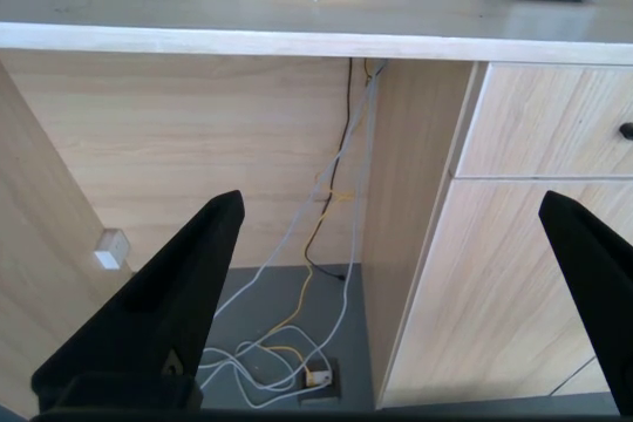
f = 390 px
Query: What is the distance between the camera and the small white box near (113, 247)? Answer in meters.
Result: 1.049 meters.
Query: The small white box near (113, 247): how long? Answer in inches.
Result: 4.3 inches.
